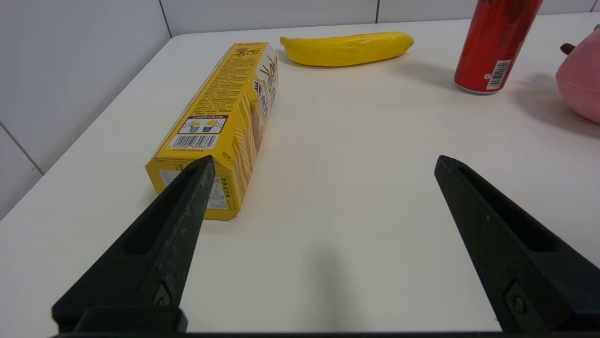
The curved yellow banana at pixel (347, 48) — how wide is it in reality?
1) 0.8 inches 2) 1.6 inches
2
depth from camera for the pink plush peach at pixel (581, 80)
1) 18.7 inches 2) 31.7 inches 3) 6.5 inches 4) 11.1 inches
4
What would a ruler say the curved yellow banana at pixel (347, 48) is, lengthwise?
1) 7.2 inches 2) 13.2 inches
1
Depth comparison between the long yellow snack carton at pixel (225, 122) and the red can at pixel (494, 44): which is farther?
1) the red can 2) the long yellow snack carton
1
